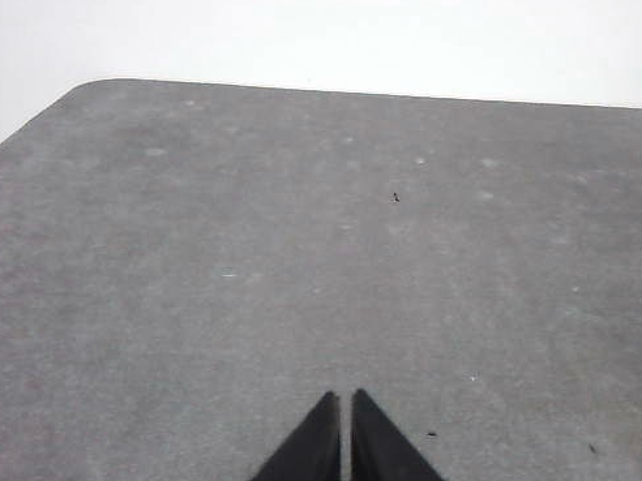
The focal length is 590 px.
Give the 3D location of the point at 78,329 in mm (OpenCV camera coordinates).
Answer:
(-128, 47, 320)

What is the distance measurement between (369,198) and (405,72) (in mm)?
282

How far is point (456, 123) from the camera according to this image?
633 mm

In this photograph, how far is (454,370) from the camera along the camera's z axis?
0.302 metres

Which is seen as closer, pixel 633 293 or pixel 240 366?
pixel 240 366

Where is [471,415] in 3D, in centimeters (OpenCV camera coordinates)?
(7.2, 8.3, 27.6)

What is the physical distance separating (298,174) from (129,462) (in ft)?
0.996

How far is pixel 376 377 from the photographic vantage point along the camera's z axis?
29.6cm

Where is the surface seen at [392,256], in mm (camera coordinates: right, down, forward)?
(48, 11, 397)

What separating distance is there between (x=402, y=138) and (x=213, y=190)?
0.212 m

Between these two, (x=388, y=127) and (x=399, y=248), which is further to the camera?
(x=388, y=127)

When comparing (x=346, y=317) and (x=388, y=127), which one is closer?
(x=346, y=317)

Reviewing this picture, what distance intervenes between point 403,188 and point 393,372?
0.727ft

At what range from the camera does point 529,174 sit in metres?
0.528

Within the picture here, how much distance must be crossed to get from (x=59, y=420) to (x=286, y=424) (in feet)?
0.329

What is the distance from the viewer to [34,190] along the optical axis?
0.455 metres

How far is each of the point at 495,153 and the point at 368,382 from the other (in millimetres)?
344

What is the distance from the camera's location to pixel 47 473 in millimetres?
242

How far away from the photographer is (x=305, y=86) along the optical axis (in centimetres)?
70.6

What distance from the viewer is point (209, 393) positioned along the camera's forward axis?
0.283 m

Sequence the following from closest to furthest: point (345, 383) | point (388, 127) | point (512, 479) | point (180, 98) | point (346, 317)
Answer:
point (512, 479), point (345, 383), point (346, 317), point (388, 127), point (180, 98)

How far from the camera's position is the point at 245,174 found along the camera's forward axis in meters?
0.500

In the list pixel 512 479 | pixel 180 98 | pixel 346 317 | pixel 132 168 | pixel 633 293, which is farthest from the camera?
pixel 180 98
